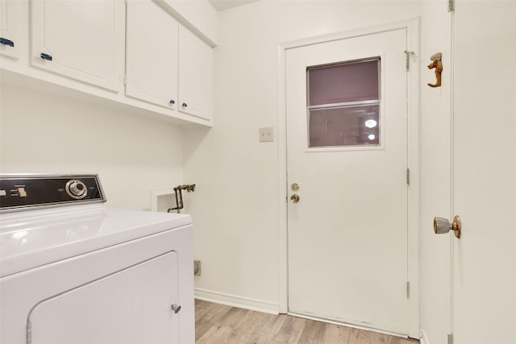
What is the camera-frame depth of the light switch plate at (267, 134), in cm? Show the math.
Edge pixels: (266, 127), (266, 142)
Actual size across the line of sight ≈ 12.1 cm
Size in the image = 142 − 127 = 15 px
Focal length ≈ 260 px
Depth = focal length × actual size / size in the image = 260 × 12.1 / 15 = 209.7 cm
